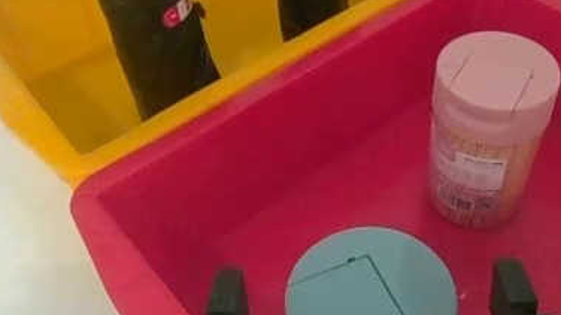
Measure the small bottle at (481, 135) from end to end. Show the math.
True span ≈ 8.8 cm
Opposite edges: (459, 222), (508, 33)
Apparent span = sqrt((508 - 459)^2 + (222 - 33)^2) = 195 px
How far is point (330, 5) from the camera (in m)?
0.332
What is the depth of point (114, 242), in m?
0.196
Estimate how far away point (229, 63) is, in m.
0.367
